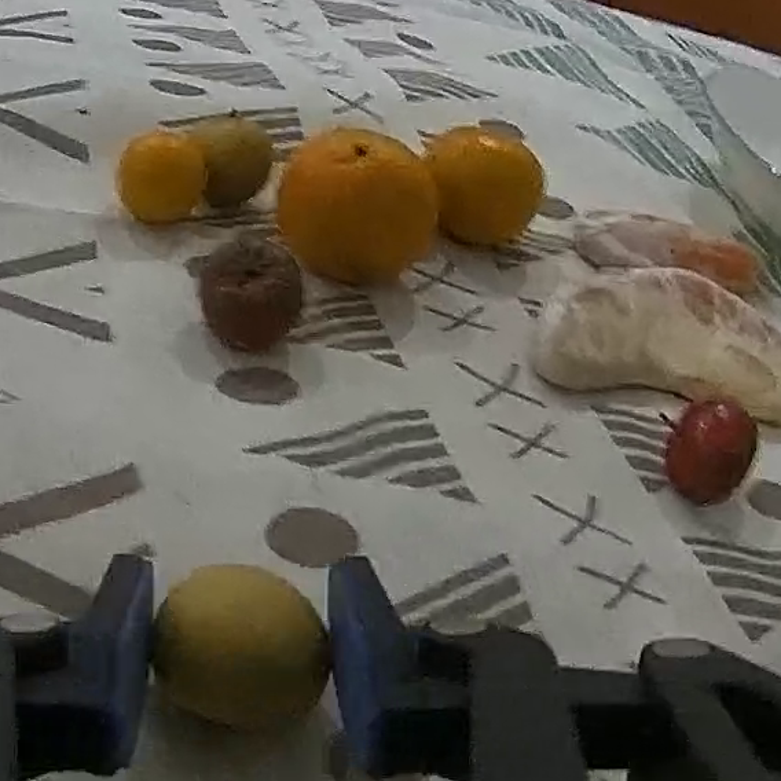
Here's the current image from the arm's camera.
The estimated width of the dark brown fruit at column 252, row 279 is 1.0 inches.
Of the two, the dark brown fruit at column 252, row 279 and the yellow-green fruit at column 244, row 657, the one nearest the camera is the yellow-green fruit.
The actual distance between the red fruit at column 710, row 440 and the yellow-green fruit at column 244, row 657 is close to 5.2 inches.
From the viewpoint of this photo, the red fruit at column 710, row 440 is 8.5 inches away.
